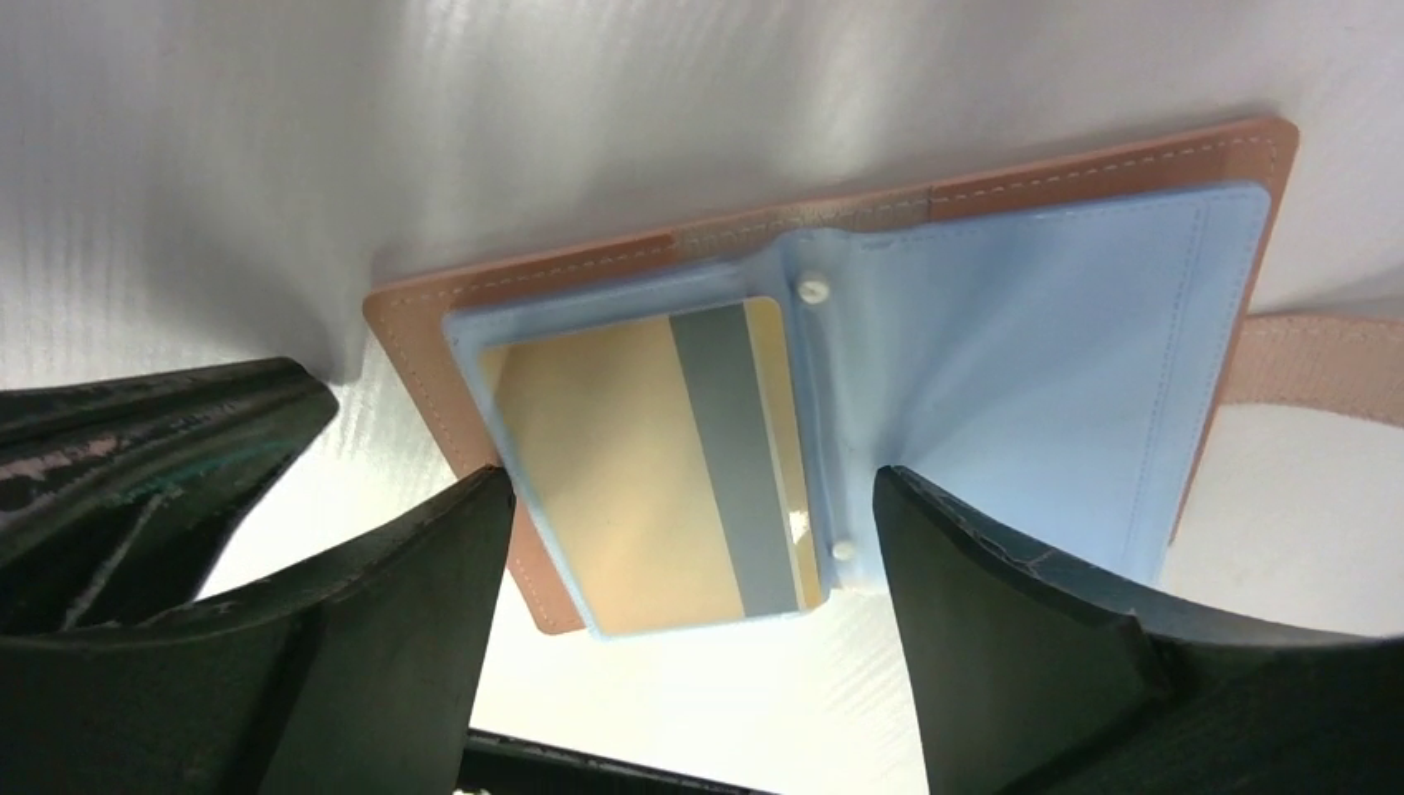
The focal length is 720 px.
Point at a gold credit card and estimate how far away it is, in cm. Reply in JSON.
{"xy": [646, 404], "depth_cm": 13.6}
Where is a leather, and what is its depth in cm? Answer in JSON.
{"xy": [1240, 149], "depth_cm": 11.7}
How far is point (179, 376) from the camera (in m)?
0.119
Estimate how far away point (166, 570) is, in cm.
12.1
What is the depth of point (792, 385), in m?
0.135
